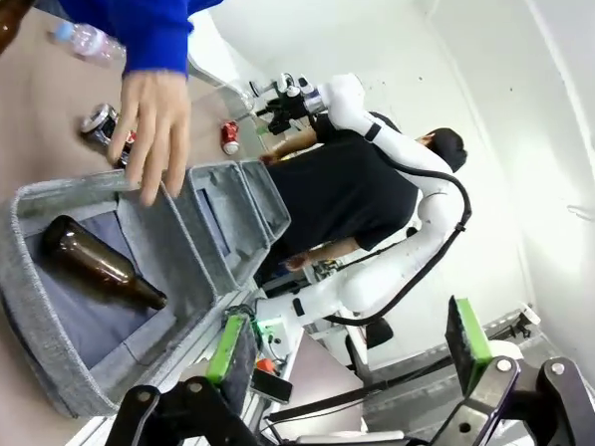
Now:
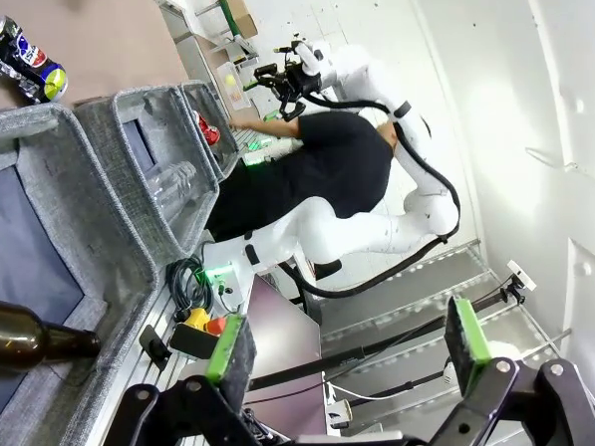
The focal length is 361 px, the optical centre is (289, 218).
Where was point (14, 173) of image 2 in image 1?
[114, 216]
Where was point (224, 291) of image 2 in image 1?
[273, 340]
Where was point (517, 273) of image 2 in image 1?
[524, 311]
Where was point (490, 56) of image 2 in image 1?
[528, 119]
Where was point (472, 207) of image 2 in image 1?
[523, 273]
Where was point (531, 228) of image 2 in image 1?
[578, 286]
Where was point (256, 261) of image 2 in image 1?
[301, 312]
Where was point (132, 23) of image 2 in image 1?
[197, 108]
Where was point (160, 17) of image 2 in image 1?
[221, 101]
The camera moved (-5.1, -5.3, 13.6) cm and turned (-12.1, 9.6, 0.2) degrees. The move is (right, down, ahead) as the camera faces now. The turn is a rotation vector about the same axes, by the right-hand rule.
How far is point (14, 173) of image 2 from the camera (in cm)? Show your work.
In image 1: (114, 216)
Lens distortion: too large to triangulate
Depth by eye: about 29.1 cm
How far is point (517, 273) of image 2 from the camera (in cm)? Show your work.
In image 1: (524, 311)
Lens distortion: too large to triangulate
Depth by eye: about 54.9 cm
